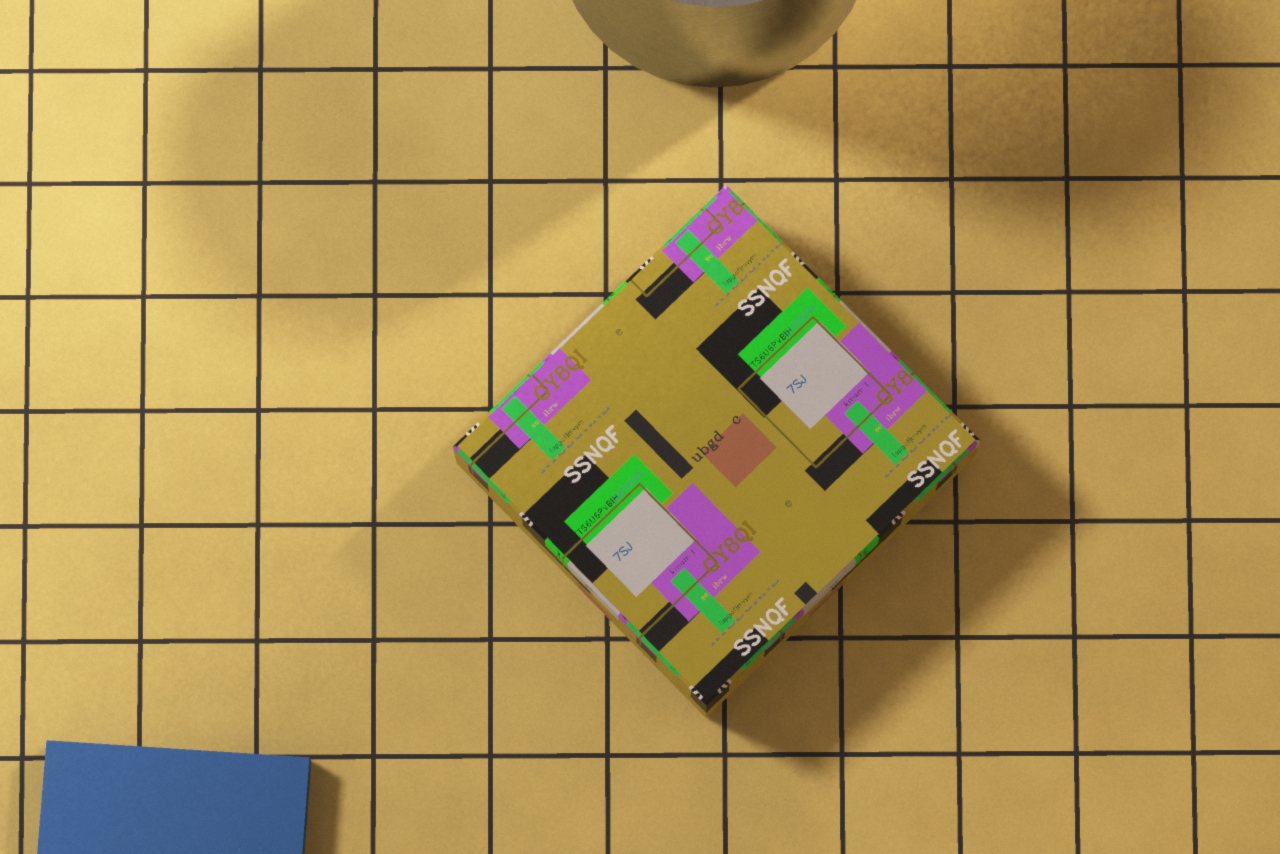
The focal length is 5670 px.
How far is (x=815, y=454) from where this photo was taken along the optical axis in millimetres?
1264

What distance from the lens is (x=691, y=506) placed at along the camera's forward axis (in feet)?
4.142

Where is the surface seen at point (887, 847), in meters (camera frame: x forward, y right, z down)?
(1.277, 0.056, 0.095)

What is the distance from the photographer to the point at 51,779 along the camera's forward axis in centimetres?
127.3

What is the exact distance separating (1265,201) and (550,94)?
166 mm

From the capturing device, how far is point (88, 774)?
1273 mm

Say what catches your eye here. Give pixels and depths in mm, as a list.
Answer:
- box (716,450): 1264 mm

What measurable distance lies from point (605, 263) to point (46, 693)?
16.1cm

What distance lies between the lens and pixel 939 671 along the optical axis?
4.211ft

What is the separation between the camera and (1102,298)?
51.05 inches

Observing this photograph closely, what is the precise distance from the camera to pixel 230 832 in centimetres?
127.1

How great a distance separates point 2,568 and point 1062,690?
0.242 metres

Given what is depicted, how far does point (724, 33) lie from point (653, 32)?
0.019m

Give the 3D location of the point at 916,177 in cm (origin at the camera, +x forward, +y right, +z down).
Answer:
(130.1, 6.3, -5.7)

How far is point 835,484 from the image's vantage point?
4.144 feet
